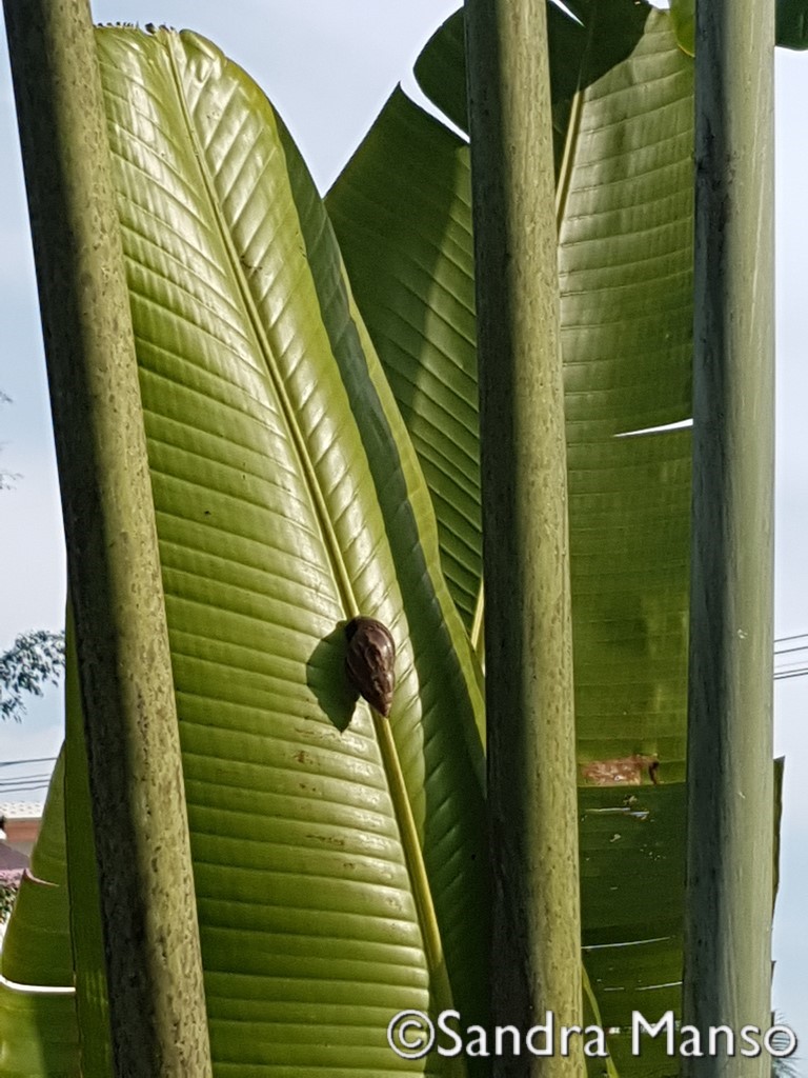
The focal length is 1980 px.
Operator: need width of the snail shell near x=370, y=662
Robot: A grasp on the snail shell near x=370, y=662 requires a jaw opening of about 0.04m.
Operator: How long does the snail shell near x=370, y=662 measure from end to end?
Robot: In real life, the snail shell near x=370, y=662 is about 0.08m long.
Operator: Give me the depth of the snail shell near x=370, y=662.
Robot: Seen from the camera, the snail shell near x=370, y=662 lies at a depth of 1.59m.
